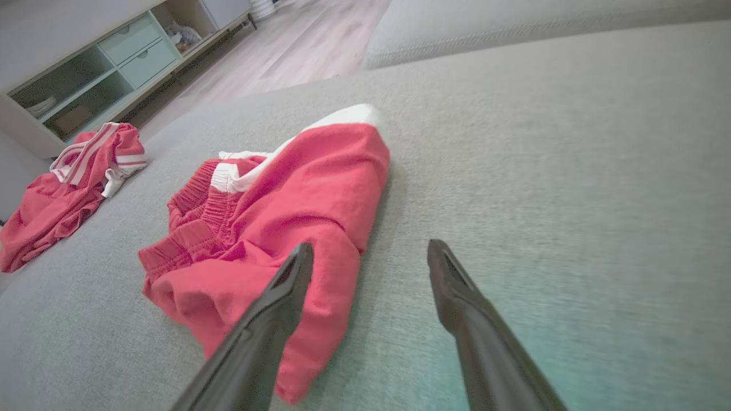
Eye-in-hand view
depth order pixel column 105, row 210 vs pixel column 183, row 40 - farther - Pixel column 183, row 40.
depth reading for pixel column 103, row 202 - 36.4 centimetres.
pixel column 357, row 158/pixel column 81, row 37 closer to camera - Pixel column 357, row 158.
